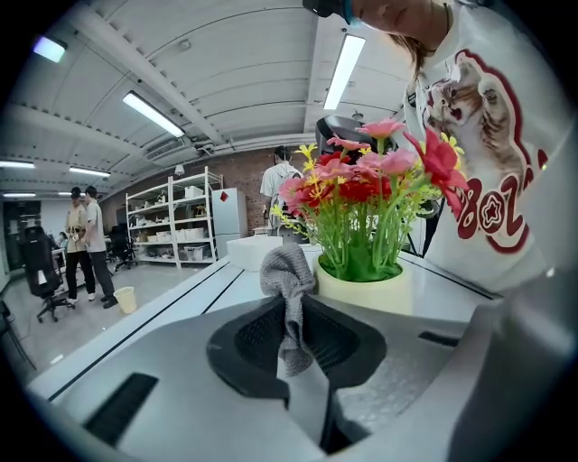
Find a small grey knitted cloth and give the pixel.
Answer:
[289,272]

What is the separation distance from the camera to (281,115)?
223.9cm

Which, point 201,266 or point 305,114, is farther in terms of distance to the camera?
point 201,266

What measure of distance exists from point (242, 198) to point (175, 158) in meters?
2.243

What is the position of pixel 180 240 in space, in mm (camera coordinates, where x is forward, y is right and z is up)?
(2492, -2403, -244)

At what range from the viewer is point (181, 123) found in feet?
6.020

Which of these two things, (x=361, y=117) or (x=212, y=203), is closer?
(x=361, y=117)

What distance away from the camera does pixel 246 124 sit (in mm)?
2430

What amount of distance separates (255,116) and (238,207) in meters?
1.875

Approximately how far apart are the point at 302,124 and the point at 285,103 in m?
0.739

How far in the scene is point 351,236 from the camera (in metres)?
0.123

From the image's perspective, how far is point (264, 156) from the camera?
293.7 centimetres

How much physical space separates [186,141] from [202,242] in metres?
2.318

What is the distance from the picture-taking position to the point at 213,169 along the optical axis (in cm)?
298.3

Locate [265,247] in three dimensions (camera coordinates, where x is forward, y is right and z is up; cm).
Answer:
(34.3, -6.5, -4.7)

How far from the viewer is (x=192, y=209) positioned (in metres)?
2.949

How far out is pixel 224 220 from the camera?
7.983 ft

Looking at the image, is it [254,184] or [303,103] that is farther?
[254,184]
